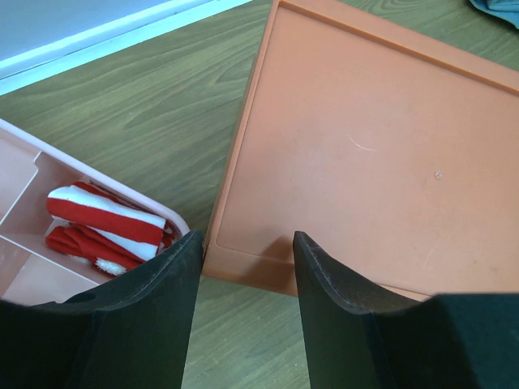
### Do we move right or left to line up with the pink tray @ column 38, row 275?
left

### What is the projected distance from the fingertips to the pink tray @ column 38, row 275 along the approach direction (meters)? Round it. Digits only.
0.04

